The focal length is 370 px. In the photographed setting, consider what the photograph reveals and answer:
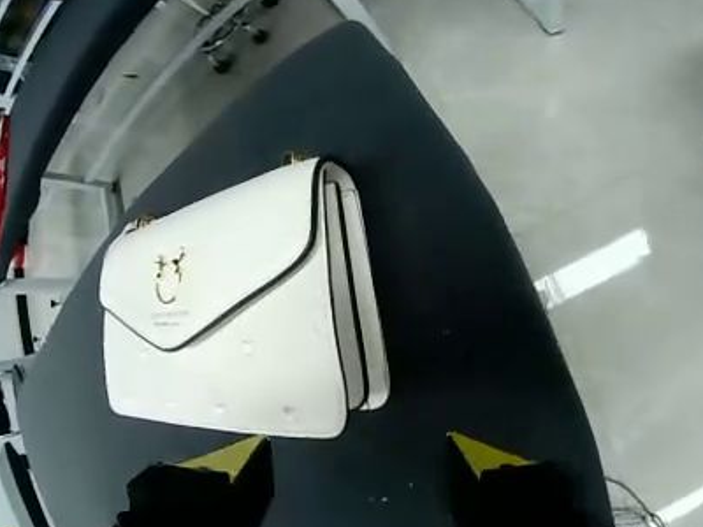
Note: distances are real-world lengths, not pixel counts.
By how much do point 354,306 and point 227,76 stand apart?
5.023 feet

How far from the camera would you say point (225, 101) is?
134.5 cm

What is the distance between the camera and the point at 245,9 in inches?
48.66

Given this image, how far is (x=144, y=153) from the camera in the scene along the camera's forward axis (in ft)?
5.24

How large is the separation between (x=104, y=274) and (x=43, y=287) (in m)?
1.44

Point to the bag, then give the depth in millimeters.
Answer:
[239, 306], 169 millimeters

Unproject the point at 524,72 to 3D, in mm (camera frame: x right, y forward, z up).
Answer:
(479, 866, 549)

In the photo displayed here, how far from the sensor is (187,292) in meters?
0.18

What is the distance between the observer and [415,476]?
7.29 inches

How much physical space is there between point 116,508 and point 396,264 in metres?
0.51

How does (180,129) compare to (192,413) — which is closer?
(192,413)

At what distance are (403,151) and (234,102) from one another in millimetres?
154

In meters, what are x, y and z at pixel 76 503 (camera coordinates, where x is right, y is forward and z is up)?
(-0.526, 0.442, -0.433)

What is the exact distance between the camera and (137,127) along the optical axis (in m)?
1.67

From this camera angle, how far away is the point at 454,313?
185 mm

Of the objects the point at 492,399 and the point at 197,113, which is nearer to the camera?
the point at 492,399

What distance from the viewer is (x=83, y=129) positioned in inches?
84.65

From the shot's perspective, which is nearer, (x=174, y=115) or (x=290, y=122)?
(x=290, y=122)
